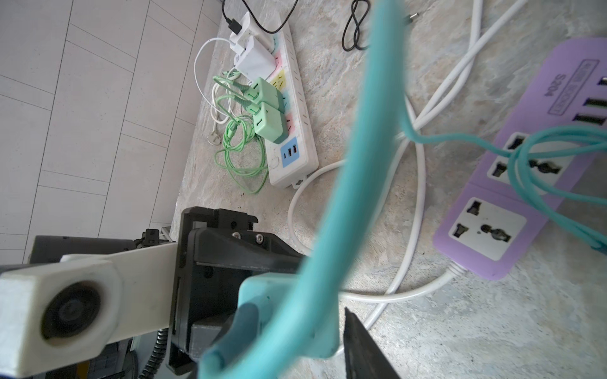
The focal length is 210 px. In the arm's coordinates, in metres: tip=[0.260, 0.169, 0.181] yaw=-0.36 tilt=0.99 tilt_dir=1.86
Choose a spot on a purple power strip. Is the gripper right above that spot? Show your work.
Purple power strip: pixel (512, 196)
Spot straight below the gripper: (400, 292)
Offset right in the image ≈ 0.090 m
Offset up in the image ≈ 0.068 m
Image right, in the arm's axes = (cos(yaw), sin(yaw)) = (cos(-0.36), sin(-0.36)) = (0.936, -0.352)
Image up, in the arm's axes = (-sin(yaw), cos(yaw)) = (0.352, 0.936)
Move = offset right * image right + offset up * image up = 0.090 * (0.936, -0.352) + 0.068 * (0.352, 0.936) = (0.108, 0.032) m
Target = tip + move = (0.260, 0.169) + (0.108, 0.032) = (0.368, 0.201) m
Length of the move = sqrt(0.108^2 + 0.032^2) = 0.113 m
Lined up (within 0.02 m)? 0.113 >= 0.02, so no
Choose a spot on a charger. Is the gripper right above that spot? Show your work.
Charger: pixel (278, 296)
Spot straight below the gripper: (400, 292)
Offset right in the image ≈ -0.001 m
Offset up in the image ≈ 0.012 m
Image right, in the arm's axes = (cos(yaw), sin(yaw)) = (cos(-0.36), sin(-0.36)) = (0.936, -0.352)
Image up, in the arm's axes = (-sin(yaw), cos(yaw)) = (0.352, 0.936)
Move = offset right * image right + offset up * image up = -0.001 * (0.936, -0.352) + 0.012 * (0.352, 0.936) = (0.003, 0.012) m
Target = tip + move = (0.260, 0.169) + (0.003, 0.012) = (0.263, 0.181) m
Length of the move = sqrt(0.003^2 + 0.012^2) = 0.012 m
Lined up (within 0.02 m)? 0.012 < 0.02, so yes
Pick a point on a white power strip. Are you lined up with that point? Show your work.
White power strip: pixel (296, 138)
Spot straight below the gripper: (400, 292)
Offset right in the image ≈ -0.110 m
Offset up in the image ≈ 0.191 m
Image right, in the arm's axes = (cos(yaw), sin(yaw)) = (cos(-0.36), sin(-0.36)) = (0.936, -0.352)
Image up, in the arm's axes = (-sin(yaw), cos(yaw)) = (0.352, 0.936)
Move = offset right * image right + offset up * image up = -0.110 * (0.936, -0.352) + 0.191 * (0.352, 0.936) = (-0.036, 0.217) m
Target = tip + move = (0.260, 0.169) + (-0.036, 0.217) = (0.224, 0.386) m
Length of the move = sqrt((-0.036)^2 + 0.217^2) = 0.220 m
Lined up (within 0.02 m)? 0.220 >= 0.02, so no
